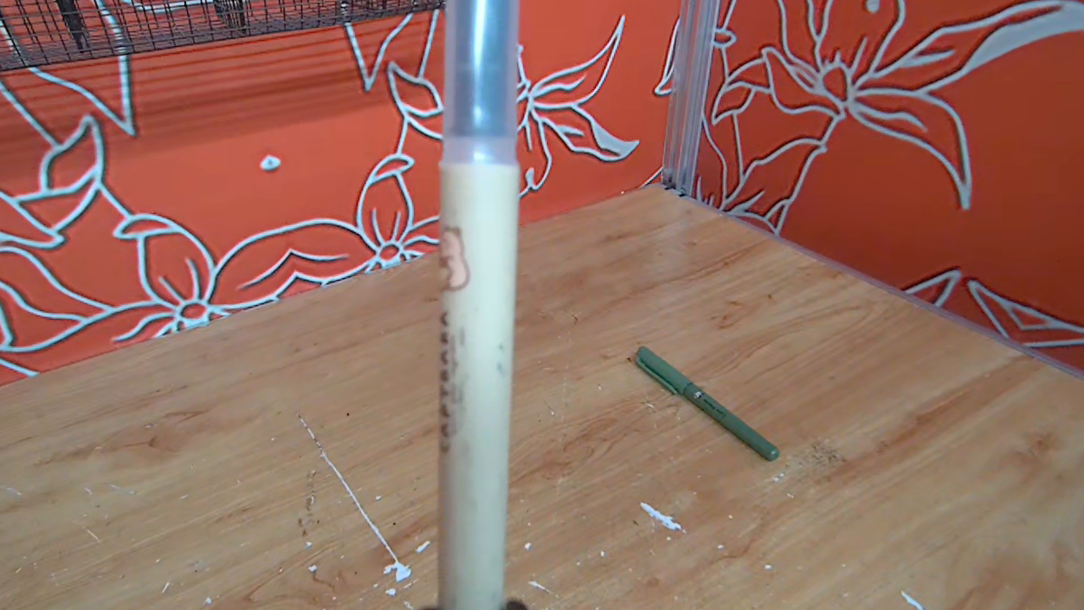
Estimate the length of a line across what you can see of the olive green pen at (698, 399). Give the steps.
Real span ≈ 13.4 cm
Opposite edges: (636, 353), (777, 457)
Apparent span = sqrt((777 - 636)^2 + (457 - 353)^2) = 175 px
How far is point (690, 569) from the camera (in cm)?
35.8
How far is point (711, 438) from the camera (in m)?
0.442
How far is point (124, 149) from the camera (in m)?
0.554
